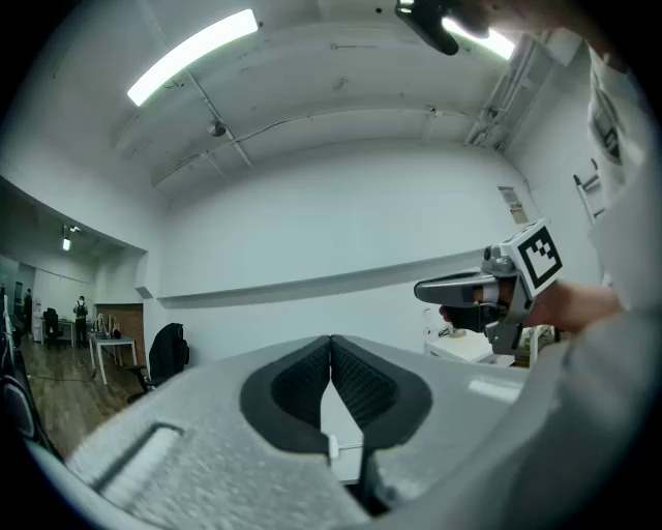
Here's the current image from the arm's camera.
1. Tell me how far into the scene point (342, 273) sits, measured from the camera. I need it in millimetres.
1084 mm
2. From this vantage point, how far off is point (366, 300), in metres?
1.169 m
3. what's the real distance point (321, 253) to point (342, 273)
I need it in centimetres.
21.8 cm
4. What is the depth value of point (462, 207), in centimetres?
106.1 cm
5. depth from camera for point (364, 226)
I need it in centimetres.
111.9 cm
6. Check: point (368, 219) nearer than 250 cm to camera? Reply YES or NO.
YES
